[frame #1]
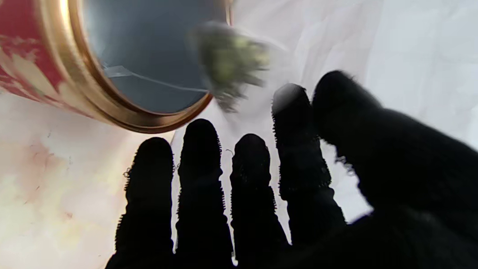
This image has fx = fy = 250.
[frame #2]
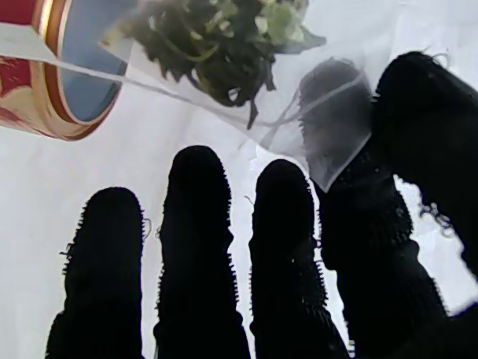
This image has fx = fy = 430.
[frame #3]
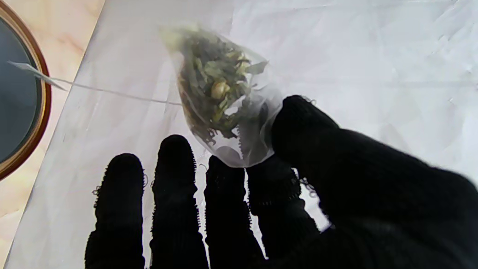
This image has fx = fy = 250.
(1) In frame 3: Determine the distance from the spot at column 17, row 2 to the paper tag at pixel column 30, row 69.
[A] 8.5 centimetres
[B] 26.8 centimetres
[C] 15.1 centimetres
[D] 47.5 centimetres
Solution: B
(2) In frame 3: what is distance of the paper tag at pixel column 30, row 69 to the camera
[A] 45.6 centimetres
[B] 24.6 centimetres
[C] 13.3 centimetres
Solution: C
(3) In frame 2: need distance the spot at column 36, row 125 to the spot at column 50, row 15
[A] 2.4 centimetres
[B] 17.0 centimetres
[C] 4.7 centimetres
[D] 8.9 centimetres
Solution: C
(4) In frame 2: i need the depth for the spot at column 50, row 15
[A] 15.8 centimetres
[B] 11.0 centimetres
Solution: A
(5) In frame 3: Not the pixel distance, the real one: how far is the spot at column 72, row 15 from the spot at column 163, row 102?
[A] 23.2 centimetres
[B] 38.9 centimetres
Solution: A
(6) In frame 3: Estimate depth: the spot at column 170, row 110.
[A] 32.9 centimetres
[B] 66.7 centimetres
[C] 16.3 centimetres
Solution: A
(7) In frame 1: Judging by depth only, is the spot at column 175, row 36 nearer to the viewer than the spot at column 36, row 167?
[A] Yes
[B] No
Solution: A
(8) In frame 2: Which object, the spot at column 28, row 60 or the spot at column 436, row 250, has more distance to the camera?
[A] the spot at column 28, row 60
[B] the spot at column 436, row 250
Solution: B
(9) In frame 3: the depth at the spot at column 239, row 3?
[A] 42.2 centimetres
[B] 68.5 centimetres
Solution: A
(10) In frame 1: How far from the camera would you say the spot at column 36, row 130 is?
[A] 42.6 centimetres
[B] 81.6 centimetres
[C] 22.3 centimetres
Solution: C
